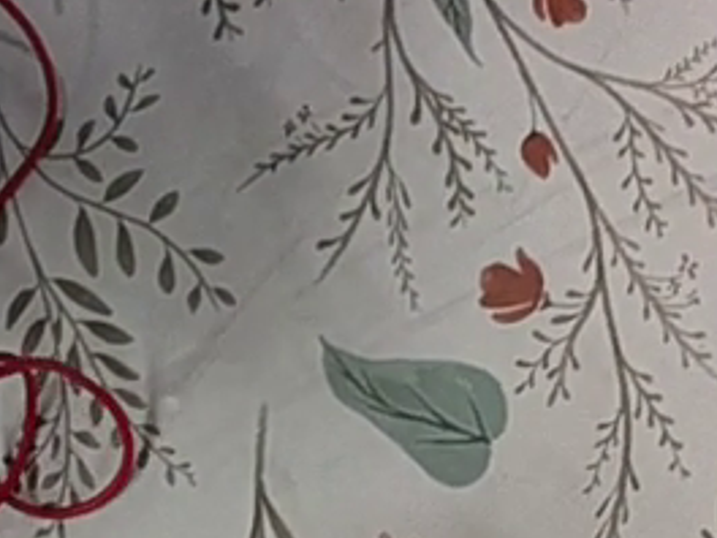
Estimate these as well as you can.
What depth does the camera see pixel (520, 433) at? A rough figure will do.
That's 6 inches.
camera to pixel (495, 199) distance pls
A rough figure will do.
That's 6 inches.
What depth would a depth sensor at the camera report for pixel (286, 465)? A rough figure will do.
Roughly 6 inches from the viewpoint.
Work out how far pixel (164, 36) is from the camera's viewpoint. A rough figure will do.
Looks like 7 inches.
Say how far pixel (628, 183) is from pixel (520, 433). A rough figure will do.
Around 2 inches.
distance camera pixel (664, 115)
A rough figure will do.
The depth is 6 inches.
